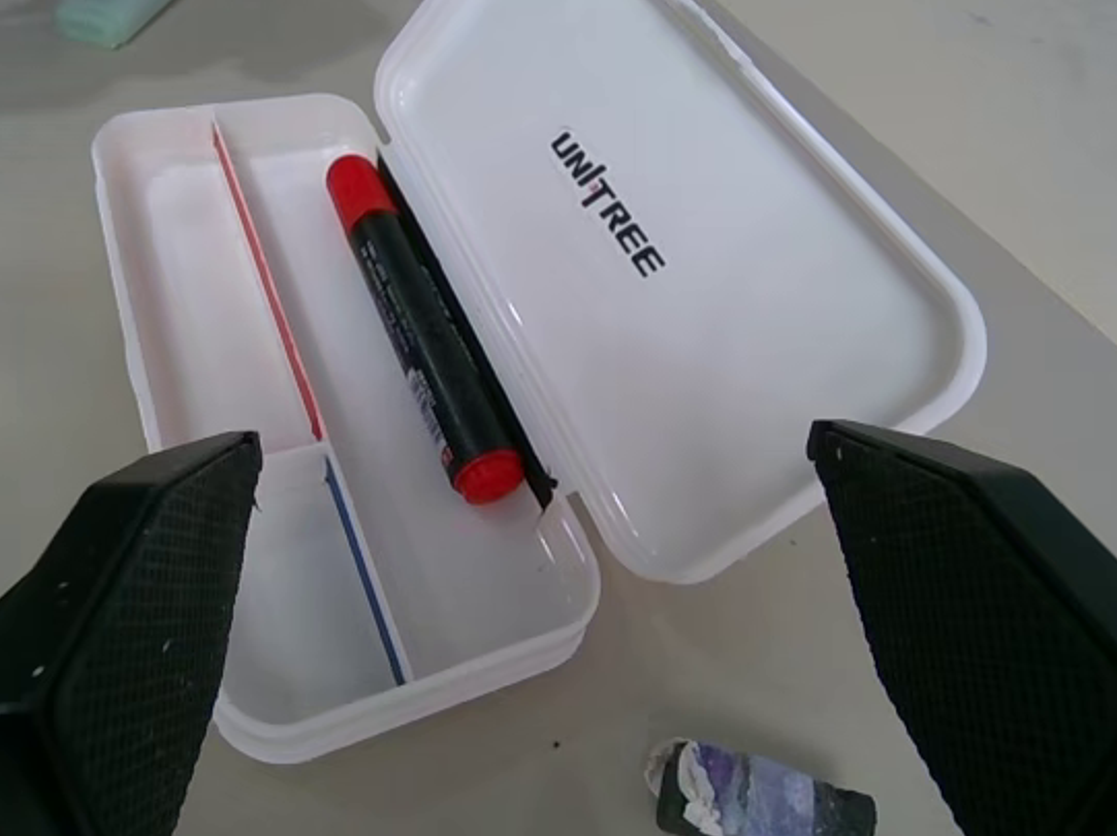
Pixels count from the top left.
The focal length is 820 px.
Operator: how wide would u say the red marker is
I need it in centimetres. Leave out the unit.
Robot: 1.5
